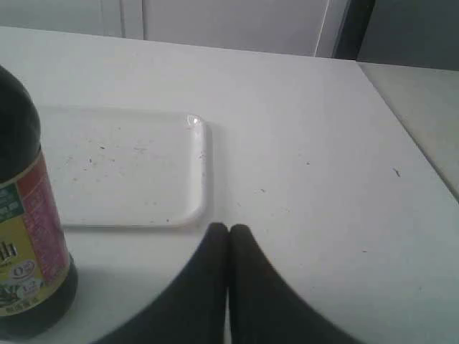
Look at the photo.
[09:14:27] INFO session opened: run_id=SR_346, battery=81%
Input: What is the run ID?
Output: The run ID is SR_346.
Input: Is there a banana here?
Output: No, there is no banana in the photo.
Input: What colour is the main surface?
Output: White or pale grey
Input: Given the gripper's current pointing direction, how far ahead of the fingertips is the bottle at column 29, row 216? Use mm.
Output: 57
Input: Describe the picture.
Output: A dark bottle with a colourful label stands at the left on a pale surface, near a white tray-like shape with rounded corners, with dark gripper tips at the bottom.
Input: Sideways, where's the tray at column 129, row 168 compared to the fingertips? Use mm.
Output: left by 103
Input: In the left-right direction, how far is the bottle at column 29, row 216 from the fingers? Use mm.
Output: left by 98
